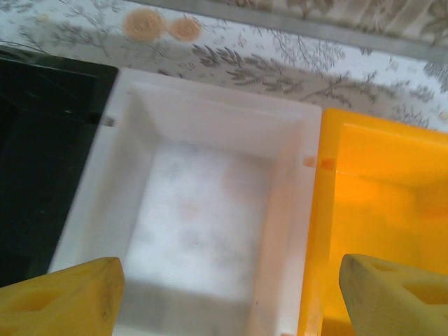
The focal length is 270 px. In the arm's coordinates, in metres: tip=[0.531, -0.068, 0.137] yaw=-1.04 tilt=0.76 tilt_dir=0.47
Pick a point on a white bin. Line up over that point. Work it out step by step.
White bin: pixel (210, 115)
Where the gripper would land: (222, 260)
Offset right in the picture ≈ -0.009 m
Offset up in the picture ≈ 0.091 m
Picture right, in the arm's axes = (cos(yaw), sin(yaw)) = (cos(-1.04), sin(-1.04)) = (0.506, -0.862)
Picture up, in the arm's axes = (-sin(yaw), cos(yaw)) = (0.862, 0.506)
Move = offset right × picture right + offset up × picture up = -0.009 × (0.506, -0.862) + 0.091 × (0.862, 0.506) = (0.074, 0.054) m
New position = tip + move = (0.531, -0.068) + (0.074, 0.054) = (0.605, -0.014) m
Distance to move = √(0.074² + 0.054²) = 0.092 m
Lined up already (within 0.02 m)? 0.092 ≥ 0.02, so no
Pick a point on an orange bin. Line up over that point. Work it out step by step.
Orange bin: pixel (379, 143)
Where the gripper would land: (222, 260)
Offset right in the picture ≈ 0.096 m
Offset up in the picture ≈ 0.068 m
Picture right, in the arm's axes = (cos(yaw), sin(yaw)) = (cos(-1.04), sin(-1.04)) = (0.506, -0.862)
Picture up, in the arm's axes = (-sin(yaw), cos(yaw)) = (0.862, 0.506)
Move = offset right × picture right + offset up × picture up = 0.096 × (0.506, -0.862) + 0.068 × (0.862, 0.506) = (0.107, -0.048) m
New position = tip + move = (0.531, -0.068) + (0.107, -0.048) = (0.638, -0.116) m
Distance to move = √(0.107² + (-0.048)²) = 0.117 m
Lined up already (within 0.02 m)? 0.117 ≥ 0.02, so no
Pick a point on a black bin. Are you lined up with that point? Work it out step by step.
Black bin: pixel (42, 161)
Where the gripper would land: (222, 260)
Offset right in the picture ≈ -0.148 m
Offset up in the picture ≈ 0.079 m
Picture right, in the arm's axes = (cos(yaw), sin(yaw)) = (cos(-1.04), sin(-1.04)) = (0.506, -0.862)
Picture up, in the arm's axes = (-sin(yaw), cos(yaw)) = (0.862, 0.506)
Move = offset right × picture right + offset up × picture up = -0.148 × (0.506, -0.862) + 0.079 × (0.862, 0.506) = (-0.007, 0.168) m
New position = tip + move = (0.531, -0.068) + (-0.007, 0.168) = (0.524, 0.100) m
Distance to move = √((-0.007)² + 0.168²) = 0.168 m
Lined up (within 0.02 m)? 0.168 ≥ 0.02, so no
